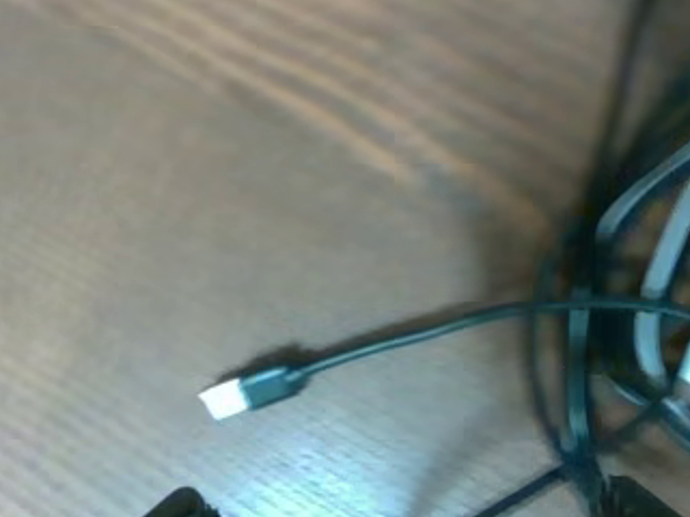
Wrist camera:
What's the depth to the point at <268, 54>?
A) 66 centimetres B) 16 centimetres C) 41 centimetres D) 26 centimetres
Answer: D
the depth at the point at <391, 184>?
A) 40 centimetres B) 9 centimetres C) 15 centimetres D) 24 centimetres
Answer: D
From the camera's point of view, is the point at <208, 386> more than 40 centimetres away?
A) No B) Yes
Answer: A
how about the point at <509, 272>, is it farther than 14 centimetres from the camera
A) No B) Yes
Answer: B
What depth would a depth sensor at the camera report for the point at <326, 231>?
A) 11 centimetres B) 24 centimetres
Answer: B
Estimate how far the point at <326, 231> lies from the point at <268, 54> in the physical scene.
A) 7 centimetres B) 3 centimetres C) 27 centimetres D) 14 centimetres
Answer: A
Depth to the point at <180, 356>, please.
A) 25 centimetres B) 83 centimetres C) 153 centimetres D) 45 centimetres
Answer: A
